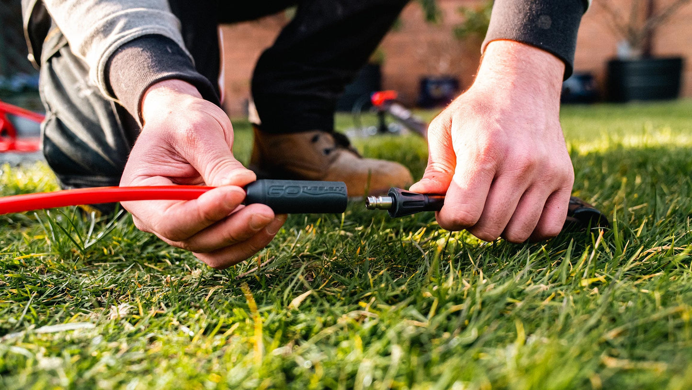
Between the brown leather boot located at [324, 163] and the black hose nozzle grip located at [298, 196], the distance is 0.376 metres.
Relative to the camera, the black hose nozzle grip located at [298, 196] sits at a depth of 0.499 metres.
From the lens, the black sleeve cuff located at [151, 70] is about 0.587 metres away.
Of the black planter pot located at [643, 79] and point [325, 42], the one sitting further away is the black planter pot located at [643, 79].
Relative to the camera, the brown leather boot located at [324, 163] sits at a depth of 0.871 metres.
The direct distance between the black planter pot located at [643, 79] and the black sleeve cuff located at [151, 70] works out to 3.516 metres.
